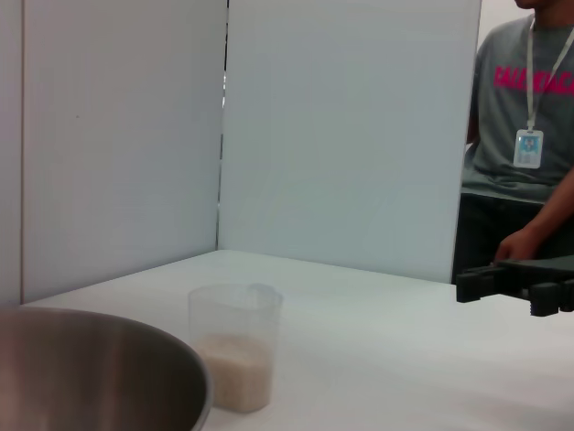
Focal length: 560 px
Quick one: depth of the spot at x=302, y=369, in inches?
18.8 in.

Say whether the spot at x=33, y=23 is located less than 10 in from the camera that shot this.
No.

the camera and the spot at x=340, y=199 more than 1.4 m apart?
No.

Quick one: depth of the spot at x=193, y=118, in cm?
86.1 cm.

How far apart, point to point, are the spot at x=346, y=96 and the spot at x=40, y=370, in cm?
62.2 cm.

